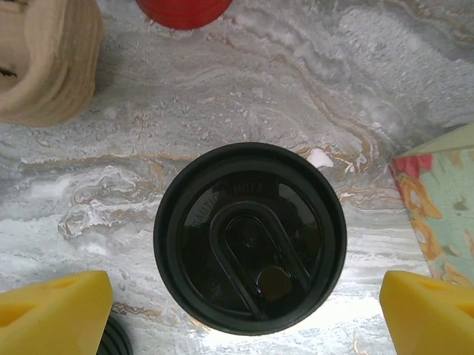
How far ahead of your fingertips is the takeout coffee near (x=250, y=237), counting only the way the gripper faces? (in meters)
The takeout coffee near (x=250, y=237) is 0.033 m ahead.

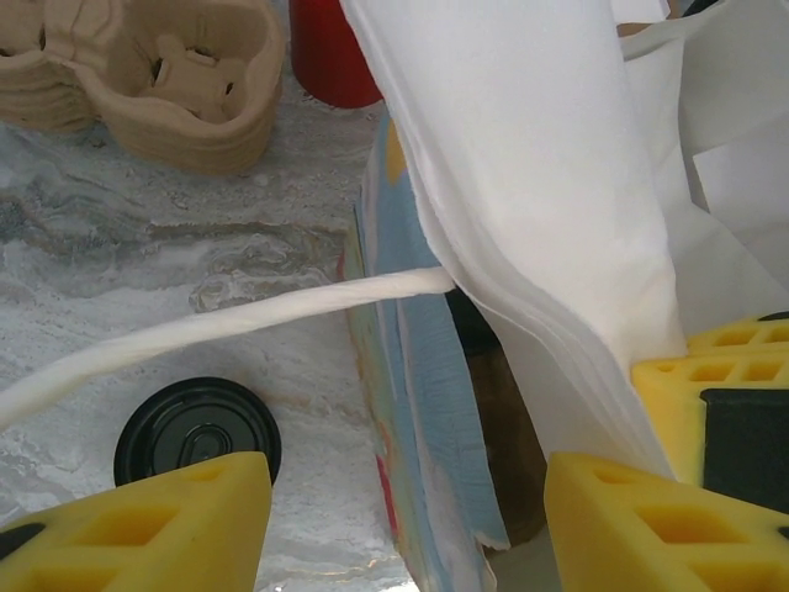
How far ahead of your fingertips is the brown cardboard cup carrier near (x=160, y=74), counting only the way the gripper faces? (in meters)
The brown cardboard cup carrier near (x=160, y=74) is 0.272 m ahead.

